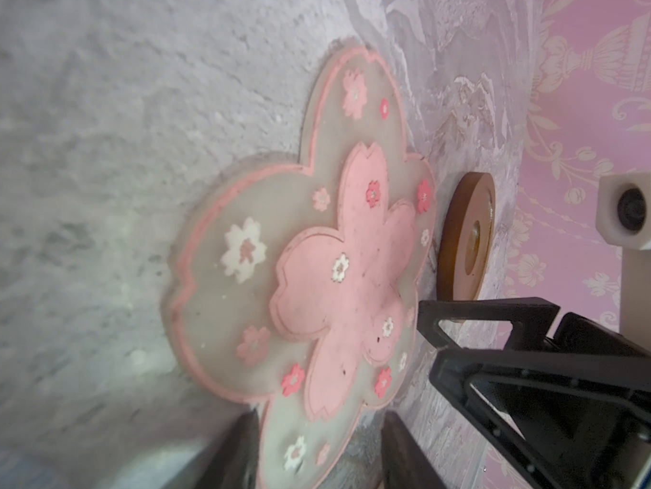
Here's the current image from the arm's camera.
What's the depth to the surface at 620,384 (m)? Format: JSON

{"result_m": 0.114}

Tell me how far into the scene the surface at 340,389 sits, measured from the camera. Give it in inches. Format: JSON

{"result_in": 5.3}

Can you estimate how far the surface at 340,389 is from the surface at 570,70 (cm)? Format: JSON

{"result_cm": 51.4}

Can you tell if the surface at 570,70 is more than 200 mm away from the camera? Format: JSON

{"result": true}

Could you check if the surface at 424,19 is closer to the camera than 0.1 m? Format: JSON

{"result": false}

